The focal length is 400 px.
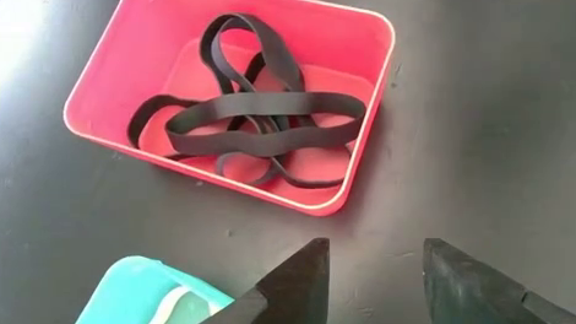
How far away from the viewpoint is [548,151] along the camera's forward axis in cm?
25.9

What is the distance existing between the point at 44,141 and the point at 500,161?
1.172 feet

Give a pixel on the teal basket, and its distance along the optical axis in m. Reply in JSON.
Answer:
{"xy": [153, 301], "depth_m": 0.265}

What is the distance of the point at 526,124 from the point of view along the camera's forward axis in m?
0.27

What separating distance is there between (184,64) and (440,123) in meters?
0.21

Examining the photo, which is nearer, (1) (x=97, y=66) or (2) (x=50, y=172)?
(1) (x=97, y=66)

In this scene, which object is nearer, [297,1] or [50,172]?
[297,1]

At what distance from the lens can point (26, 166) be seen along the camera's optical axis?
1.127 feet

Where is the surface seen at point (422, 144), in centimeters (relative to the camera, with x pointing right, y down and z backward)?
(9.7, -1.3, -28.0)

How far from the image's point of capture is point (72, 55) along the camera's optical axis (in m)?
0.37

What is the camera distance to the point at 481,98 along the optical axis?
0.28 metres

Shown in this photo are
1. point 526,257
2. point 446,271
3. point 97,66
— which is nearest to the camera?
point 446,271

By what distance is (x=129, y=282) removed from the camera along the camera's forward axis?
0.775 ft

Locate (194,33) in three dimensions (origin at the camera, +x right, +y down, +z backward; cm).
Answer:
(-7.3, -10.1, -33.1)

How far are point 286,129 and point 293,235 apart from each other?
0.07 m

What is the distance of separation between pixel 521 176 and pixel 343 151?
0.408 ft

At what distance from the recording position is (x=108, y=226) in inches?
12.26

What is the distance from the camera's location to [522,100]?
0.898 ft
